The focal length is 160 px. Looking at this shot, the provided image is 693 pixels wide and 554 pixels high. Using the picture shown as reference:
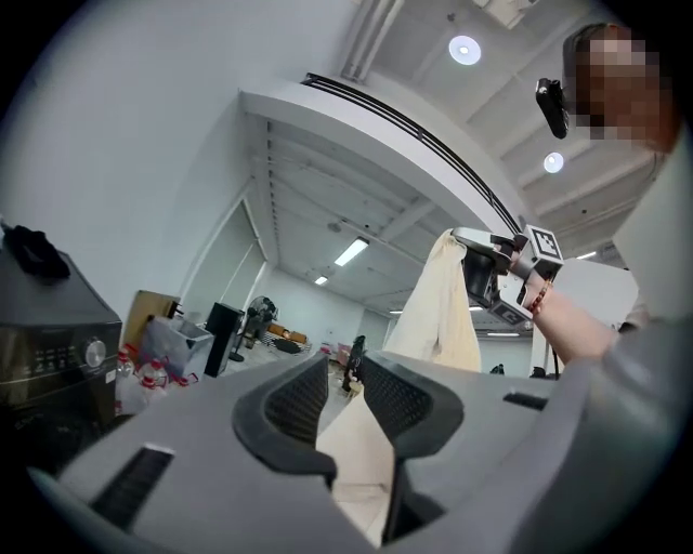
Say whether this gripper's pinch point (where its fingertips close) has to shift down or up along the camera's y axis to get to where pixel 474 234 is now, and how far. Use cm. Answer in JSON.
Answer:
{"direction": "up", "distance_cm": 11.9}

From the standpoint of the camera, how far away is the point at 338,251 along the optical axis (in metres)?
3.611

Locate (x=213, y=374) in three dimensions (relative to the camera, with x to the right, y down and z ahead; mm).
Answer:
(-1913, 1471, 1760)

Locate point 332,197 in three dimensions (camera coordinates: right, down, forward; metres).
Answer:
(-0.179, -1.059, 2.136)

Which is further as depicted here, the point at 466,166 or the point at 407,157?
the point at 466,166

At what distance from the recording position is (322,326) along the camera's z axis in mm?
5800

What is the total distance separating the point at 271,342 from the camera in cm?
499.8

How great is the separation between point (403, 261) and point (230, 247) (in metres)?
3.169

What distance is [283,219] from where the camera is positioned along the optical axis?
303.7 centimetres

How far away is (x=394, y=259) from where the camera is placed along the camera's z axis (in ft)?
10.251

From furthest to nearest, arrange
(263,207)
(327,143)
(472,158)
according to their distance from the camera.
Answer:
(263,207), (472,158), (327,143)

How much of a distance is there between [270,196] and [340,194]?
129.6 cm

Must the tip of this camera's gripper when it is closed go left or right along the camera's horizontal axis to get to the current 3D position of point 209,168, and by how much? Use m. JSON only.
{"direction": "left", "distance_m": 1.203}

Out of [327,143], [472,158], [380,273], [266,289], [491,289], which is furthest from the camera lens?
[266,289]

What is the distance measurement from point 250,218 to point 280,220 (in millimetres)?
634

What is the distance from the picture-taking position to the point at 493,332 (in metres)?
4.887

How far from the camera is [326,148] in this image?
58.23 inches

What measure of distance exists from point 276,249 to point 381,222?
3.600 meters

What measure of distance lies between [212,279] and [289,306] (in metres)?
3.504

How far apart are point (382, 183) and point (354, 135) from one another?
734 mm

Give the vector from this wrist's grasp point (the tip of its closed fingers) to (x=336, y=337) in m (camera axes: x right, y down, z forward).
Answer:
(-0.373, 2.329, 5.784)

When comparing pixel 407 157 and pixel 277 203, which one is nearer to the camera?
pixel 407 157

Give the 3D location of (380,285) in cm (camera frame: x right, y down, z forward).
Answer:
(100.6, 32.9, 466.9)

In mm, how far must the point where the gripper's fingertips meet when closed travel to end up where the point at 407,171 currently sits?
1499

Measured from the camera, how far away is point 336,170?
1.696 m

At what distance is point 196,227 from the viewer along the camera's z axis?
4.111 feet

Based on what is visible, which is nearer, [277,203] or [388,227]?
[388,227]
